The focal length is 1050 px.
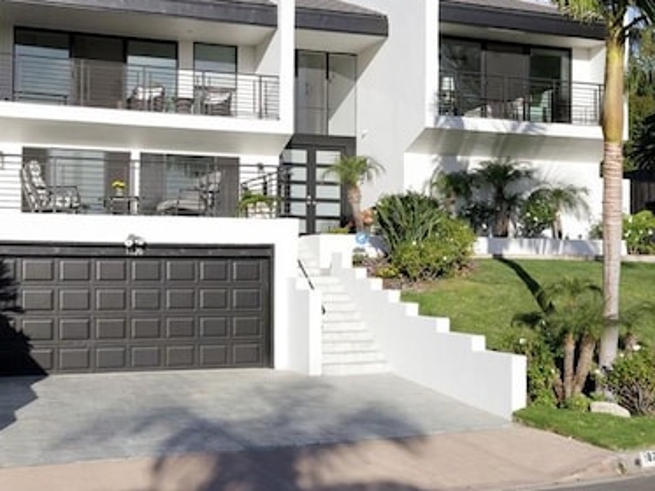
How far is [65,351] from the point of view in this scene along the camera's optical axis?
18.2 meters

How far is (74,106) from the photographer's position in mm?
21348

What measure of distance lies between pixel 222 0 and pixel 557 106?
29.2 feet

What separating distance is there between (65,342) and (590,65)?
15.0m

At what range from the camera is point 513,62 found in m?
25.6

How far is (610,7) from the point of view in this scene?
46.5 ft

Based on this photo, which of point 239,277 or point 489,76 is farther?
point 489,76

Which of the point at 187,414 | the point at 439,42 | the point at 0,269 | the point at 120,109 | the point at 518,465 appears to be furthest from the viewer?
the point at 439,42

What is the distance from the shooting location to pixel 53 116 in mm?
20179

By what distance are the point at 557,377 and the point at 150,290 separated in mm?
7639

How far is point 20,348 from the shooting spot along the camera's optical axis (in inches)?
705

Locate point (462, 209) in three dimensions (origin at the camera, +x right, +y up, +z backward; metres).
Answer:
(3.08, 0.82, -23.92)

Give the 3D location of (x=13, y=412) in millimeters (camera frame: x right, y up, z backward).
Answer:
(-4193, -2231, -14273)

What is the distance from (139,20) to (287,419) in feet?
35.5

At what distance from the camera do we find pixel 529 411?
14155mm

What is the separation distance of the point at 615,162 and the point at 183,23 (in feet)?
35.9

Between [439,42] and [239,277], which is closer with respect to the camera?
[239,277]

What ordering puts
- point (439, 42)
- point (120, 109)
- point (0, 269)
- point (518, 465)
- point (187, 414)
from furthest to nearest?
1. point (439, 42)
2. point (120, 109)
3. point (0, 269)
4. point (187, 414)
5. point (518, 465)

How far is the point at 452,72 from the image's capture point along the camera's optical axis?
81.3 feet

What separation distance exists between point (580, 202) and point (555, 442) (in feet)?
43.4

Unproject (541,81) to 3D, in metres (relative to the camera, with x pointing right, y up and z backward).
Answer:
(5.28, 4.04, -25.70)

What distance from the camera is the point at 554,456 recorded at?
12.2 m

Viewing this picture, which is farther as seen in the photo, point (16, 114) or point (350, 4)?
point (350, 4)
